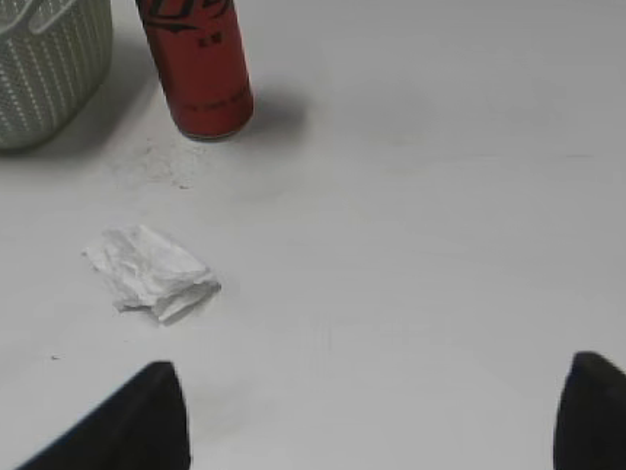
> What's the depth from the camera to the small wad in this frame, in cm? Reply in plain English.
Approximately 37.9 cm.
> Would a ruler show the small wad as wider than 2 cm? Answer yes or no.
Yes
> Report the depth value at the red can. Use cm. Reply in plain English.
The camera is 40.2 cm from the red can.
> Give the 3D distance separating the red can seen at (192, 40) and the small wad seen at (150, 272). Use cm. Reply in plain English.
13.3 cm
